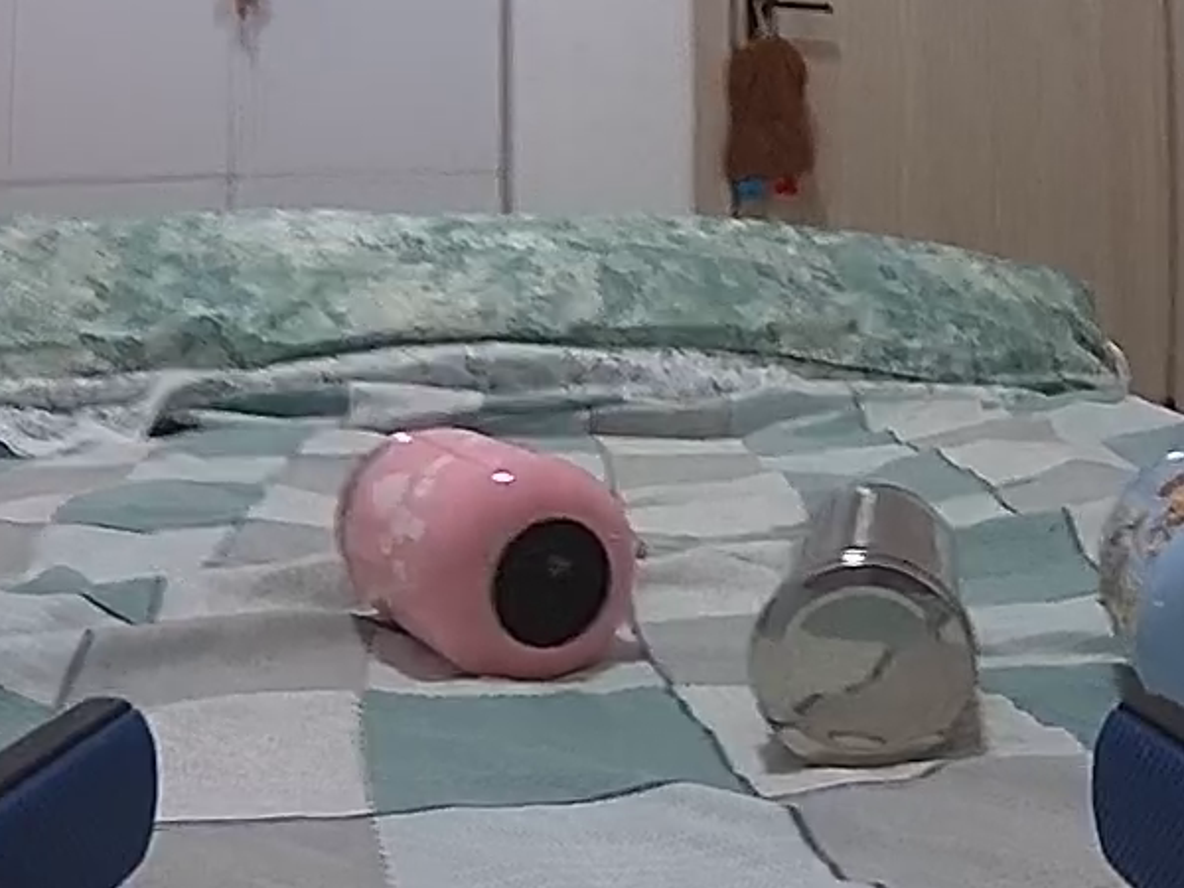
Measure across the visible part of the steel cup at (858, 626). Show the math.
Physical span ≈ 6.1 cm
Edges: (749, 637), (967, 616)
Span in the image = √((967 − 749)² + (637 − 616)²) = 219 px
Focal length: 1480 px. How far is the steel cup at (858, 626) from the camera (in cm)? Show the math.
Depth = focal length × physical span ÷ span in the image = 1480 × 6.1 ÷ 219 = 41.2 cm
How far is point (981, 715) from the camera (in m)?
0.43
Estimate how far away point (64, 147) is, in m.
2.21
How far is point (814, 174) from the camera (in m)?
2.38
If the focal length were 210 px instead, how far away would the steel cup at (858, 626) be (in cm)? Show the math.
Depth = focal length × physical span ÷ span in the image = 210 × 6.1 ÷ 219 = 5.8 cm
